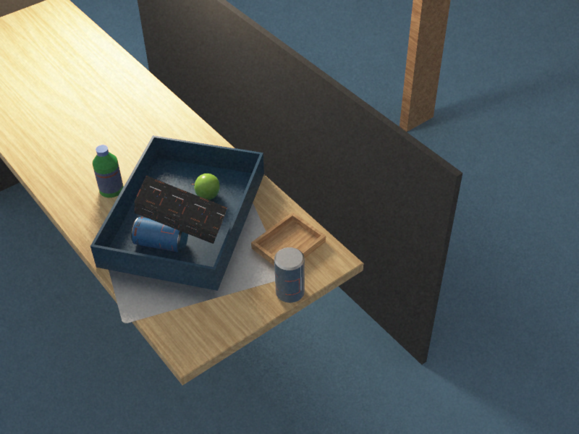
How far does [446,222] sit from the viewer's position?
6.727 ft

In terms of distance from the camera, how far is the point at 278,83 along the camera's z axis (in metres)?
2.420

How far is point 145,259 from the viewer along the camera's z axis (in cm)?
183.7

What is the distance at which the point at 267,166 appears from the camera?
274.4 cm

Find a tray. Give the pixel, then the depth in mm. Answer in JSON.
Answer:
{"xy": [288, 236], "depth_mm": 1963}

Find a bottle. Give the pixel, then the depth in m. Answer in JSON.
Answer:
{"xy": [107, 172], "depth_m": 2.007}

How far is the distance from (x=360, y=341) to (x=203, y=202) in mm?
944

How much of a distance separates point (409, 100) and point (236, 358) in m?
1.265

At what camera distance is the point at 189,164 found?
214.7 centimetres

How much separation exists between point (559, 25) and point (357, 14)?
3.106 feet

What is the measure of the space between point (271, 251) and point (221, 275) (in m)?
0.141

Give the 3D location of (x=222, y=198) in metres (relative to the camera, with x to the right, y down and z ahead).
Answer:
(-0.170, -0.047, 2.057)

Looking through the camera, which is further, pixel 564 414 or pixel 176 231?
pixel 564 414

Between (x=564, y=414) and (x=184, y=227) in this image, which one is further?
(x=564, y=414)

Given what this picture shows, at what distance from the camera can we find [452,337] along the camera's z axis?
2579mm

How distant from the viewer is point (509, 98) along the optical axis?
3.420m

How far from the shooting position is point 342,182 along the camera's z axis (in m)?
2.383

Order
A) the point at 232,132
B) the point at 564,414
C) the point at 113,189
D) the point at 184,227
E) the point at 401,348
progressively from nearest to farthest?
the point at 184,227 < the point at 113,189 < the point at 564,414 < the point at 401,348 < the point at 232,132

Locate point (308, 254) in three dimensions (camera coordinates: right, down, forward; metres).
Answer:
(0.046, 0.088, 1.924)
